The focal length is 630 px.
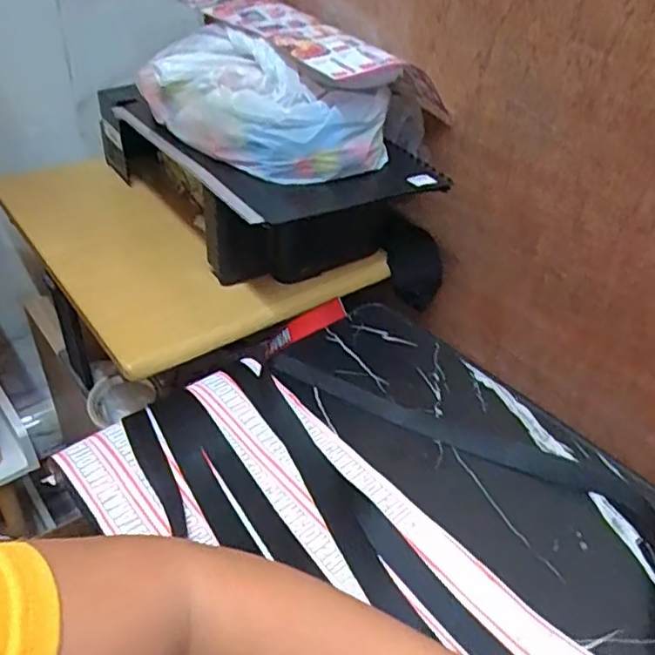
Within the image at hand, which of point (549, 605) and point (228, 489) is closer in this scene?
point (549, 605)

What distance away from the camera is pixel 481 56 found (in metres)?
0.688

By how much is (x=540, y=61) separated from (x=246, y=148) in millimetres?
312

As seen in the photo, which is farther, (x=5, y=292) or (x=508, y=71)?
(x=5, y=292)

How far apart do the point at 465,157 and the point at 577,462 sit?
371 millimetres

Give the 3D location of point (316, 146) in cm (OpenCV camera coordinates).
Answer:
(-1.1, -17.9, 62.1)

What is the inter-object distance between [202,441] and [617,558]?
1.178 feet

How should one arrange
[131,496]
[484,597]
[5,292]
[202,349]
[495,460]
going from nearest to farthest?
[484,597] → [131,496] → [495,460] → [202,349] → [5,292]

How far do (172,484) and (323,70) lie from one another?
0.419 meters

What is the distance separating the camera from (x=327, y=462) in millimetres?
552

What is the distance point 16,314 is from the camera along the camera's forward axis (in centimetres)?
111.4

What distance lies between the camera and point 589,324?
0.695 metres

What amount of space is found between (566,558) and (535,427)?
0.137 m

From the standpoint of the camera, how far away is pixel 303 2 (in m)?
0.804

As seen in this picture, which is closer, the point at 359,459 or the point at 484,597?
the point at 484,597

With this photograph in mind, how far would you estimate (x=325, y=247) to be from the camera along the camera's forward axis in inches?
26.73

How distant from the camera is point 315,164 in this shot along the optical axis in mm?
629

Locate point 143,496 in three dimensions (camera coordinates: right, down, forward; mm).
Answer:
(-153, 140, 521)

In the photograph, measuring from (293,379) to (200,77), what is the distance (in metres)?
0.342

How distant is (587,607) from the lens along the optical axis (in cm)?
47.1

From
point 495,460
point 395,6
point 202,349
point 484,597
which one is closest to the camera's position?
point 484,597

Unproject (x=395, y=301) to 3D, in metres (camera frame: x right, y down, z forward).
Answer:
(0.086, -0.033, 0.793)

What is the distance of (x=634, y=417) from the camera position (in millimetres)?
690
